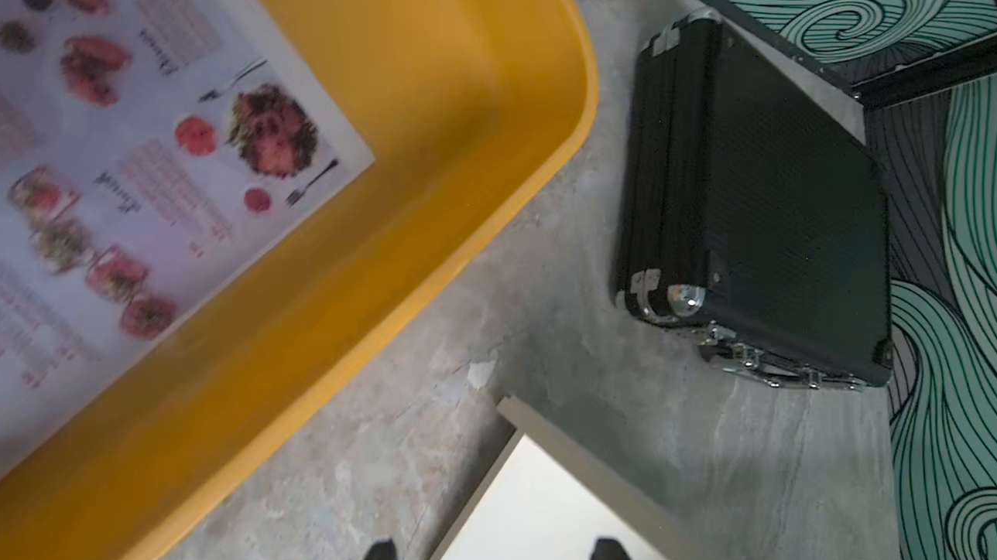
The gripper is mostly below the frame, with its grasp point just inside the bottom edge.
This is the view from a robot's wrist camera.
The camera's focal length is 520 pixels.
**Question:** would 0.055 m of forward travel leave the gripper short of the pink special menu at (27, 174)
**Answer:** Yes.

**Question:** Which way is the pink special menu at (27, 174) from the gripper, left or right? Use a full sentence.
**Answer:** In the photo, the pink special menu at (27, 174) is found to the left of the gripper.

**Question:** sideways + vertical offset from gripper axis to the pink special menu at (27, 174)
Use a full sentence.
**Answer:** Aligning the claw with the pink special menu at (27, 174) in the gripper frame takes 0.177 m to the left and 0.027 m up.

